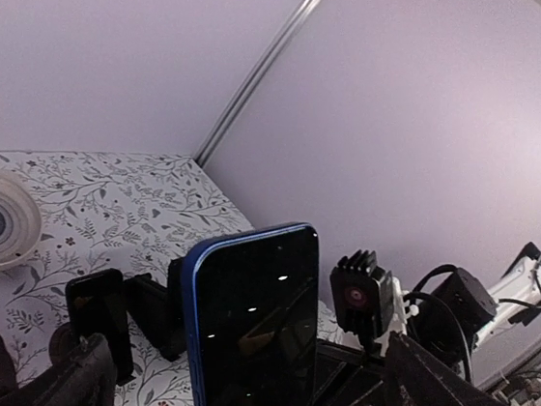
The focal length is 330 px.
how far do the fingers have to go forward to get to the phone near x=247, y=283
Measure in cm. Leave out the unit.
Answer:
2.8
